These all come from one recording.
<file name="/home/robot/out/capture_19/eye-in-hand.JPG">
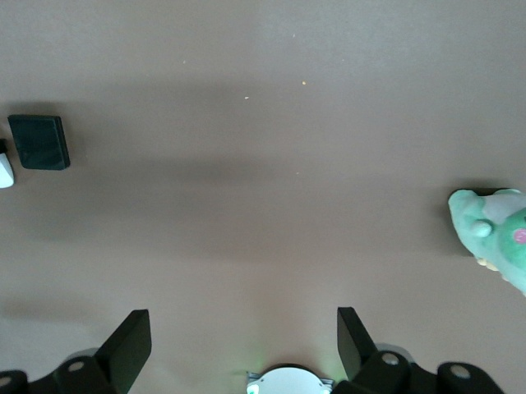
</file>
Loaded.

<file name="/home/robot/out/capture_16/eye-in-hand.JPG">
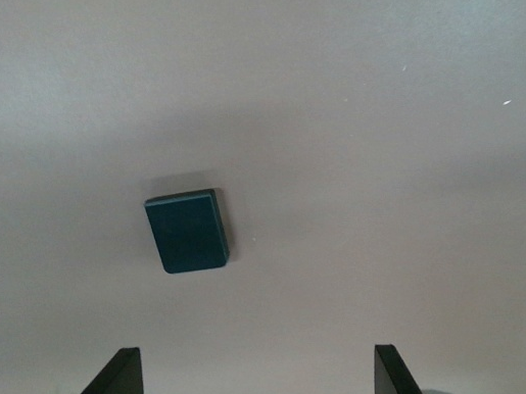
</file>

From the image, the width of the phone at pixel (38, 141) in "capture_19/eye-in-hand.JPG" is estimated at 78 millimetres.
